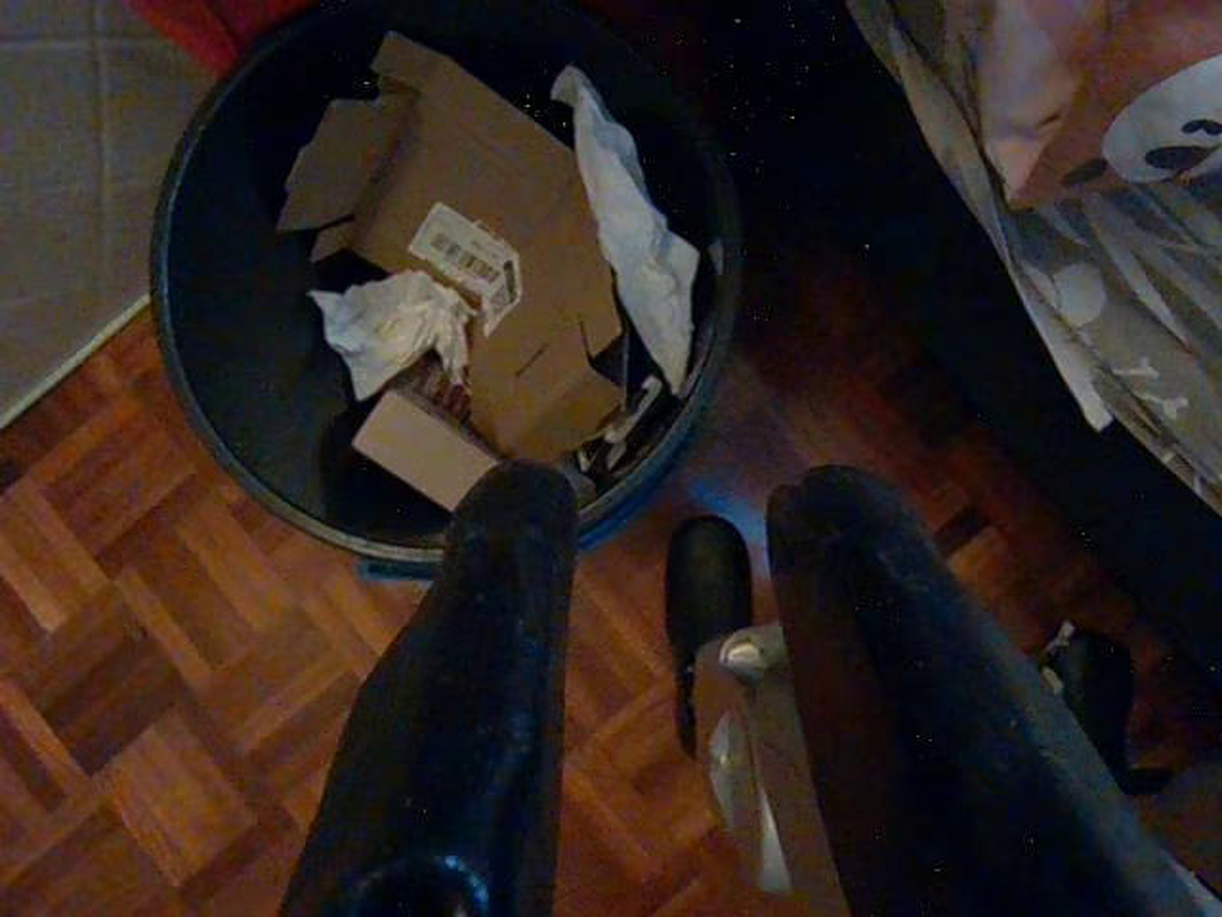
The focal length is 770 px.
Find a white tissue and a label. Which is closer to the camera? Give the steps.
White tissue: at (655, 266), depth ~ 36.9 cm
Label: at (472, 256), depth ~ 46.9 cm
Comparison: 36.9 < 46.9
Closer to the camera: white tissue
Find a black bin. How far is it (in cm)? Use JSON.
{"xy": [260, 383], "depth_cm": 41.1}
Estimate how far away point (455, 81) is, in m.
0.39
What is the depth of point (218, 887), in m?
0.63
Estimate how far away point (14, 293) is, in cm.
52.7
